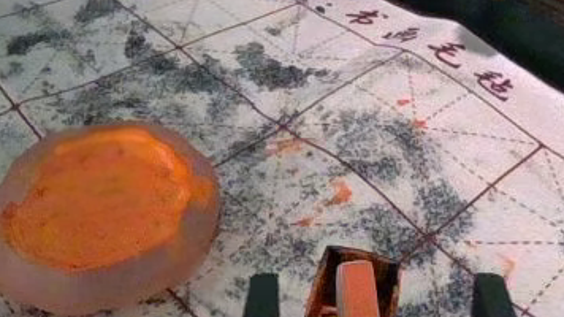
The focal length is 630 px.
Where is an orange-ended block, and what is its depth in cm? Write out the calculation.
Pixel: (355, 311)
Edges: (334, 310), (379, 306)
Span in the image = sqrt((379 - 334)^2 + (310 - 306)^2) = 45 px
Actual span: about 1.2 cm
Depth = focal length * actual span / span in the image = 630 * 1.2 / 45 = 16.8 cm
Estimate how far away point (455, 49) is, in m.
0.391
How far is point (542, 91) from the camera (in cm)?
37.1
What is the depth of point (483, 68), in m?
0.379
